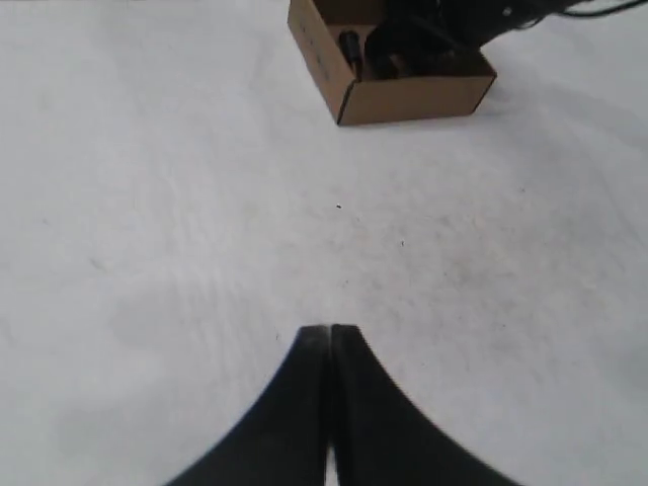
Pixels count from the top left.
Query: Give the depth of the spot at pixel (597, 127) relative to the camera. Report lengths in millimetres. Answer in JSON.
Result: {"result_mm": 522}
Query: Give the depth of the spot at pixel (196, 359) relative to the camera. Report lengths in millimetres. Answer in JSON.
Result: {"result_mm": 290}
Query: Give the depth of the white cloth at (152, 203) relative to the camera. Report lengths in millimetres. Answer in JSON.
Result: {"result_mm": 345}
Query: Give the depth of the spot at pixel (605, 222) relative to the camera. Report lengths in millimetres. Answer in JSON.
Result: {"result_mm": 438}
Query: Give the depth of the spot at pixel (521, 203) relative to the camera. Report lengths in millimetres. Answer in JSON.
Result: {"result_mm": 430}
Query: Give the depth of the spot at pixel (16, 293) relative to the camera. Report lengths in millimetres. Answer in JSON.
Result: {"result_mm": 288}
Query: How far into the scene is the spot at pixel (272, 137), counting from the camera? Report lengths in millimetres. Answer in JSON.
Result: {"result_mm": 408}
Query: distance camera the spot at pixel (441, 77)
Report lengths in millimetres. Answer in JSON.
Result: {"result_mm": 428}
